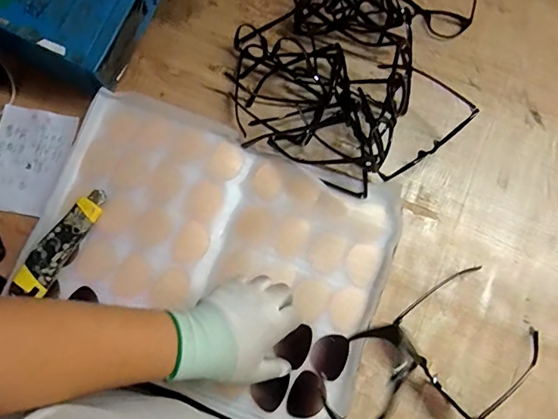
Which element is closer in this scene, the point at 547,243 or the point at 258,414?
the point at 258,414

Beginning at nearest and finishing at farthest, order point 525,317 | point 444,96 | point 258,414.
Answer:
point 258,414
point 525,317
point 444,96

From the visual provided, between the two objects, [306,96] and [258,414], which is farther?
[306,96]

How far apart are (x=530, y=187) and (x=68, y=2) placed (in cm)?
63.8

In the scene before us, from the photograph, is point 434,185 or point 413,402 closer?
point 413,402

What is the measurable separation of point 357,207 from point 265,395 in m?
0.244

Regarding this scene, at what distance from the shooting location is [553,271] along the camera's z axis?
571 mm

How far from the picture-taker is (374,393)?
530mm

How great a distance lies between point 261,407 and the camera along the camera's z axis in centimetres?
50.3

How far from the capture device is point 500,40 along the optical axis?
2.115 ft

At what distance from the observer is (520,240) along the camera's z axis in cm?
58.1

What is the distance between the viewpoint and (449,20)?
0.648 m

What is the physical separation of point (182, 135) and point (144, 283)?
0.197 metres

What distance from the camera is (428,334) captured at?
556mm

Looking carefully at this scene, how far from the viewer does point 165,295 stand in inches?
21.11

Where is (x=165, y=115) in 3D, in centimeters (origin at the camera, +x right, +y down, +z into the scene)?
(-15.0, -12.5, 58.6)

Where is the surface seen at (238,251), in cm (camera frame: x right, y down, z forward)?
(-5.0, 5.2, 54.7)

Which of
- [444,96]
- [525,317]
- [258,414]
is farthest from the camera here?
[444,96]

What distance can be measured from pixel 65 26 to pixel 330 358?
505 mm

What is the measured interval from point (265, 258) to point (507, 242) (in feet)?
1.048

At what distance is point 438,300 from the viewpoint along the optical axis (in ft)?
1.843

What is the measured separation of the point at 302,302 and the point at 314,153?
0.671 ft

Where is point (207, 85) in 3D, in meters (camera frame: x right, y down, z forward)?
(-0.101, -0.176, 0.627)
